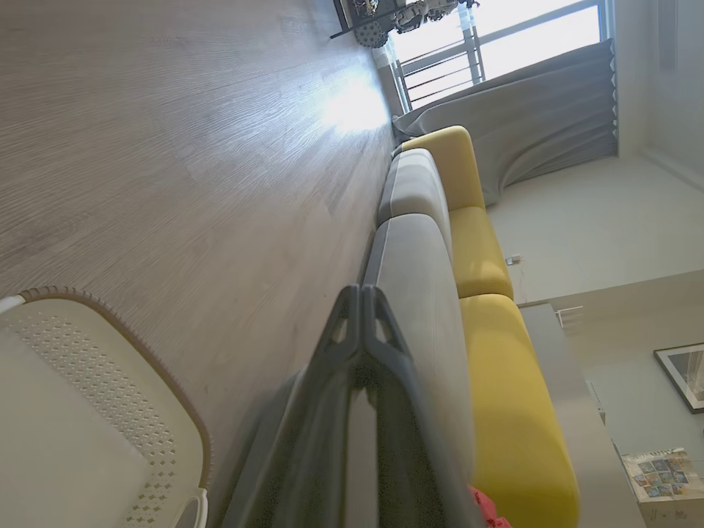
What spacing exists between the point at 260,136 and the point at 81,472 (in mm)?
893

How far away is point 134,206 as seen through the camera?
0.61 metres

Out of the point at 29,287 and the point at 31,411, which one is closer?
the point at 31,411

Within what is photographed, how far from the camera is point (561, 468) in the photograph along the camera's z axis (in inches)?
46.92

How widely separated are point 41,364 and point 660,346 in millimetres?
2869

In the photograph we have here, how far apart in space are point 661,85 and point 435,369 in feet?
13.55

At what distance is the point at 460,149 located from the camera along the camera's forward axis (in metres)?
2.96

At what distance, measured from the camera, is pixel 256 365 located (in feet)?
2.65

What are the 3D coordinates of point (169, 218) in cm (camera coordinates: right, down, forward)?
(-33.4, -8.4, 67.2)

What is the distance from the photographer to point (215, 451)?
0.65 m

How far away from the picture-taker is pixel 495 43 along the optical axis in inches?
137.63

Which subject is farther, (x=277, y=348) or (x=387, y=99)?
(x=387, y=99)

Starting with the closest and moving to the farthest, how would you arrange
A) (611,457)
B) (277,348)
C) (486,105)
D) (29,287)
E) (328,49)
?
1. (29,287)
2. (277,348)
3. (611,457)
4. (328,49)
5. (486,105)

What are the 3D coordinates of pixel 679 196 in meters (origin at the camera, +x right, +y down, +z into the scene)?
(2.795, -0.571, 2.849)

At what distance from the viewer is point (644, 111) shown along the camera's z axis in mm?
3499

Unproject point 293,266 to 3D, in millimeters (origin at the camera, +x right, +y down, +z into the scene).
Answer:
(-171, 7, 1070)

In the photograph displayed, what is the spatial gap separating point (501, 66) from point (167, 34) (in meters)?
3.77

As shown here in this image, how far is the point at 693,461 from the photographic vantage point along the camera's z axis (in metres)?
1.56

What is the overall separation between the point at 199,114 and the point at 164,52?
13.5 centimetres

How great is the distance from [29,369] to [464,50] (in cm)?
418.6

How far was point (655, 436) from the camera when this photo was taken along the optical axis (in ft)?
5.60

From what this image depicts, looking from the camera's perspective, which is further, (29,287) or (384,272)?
(384,272)

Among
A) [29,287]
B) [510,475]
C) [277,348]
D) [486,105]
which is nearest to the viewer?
[29,287]
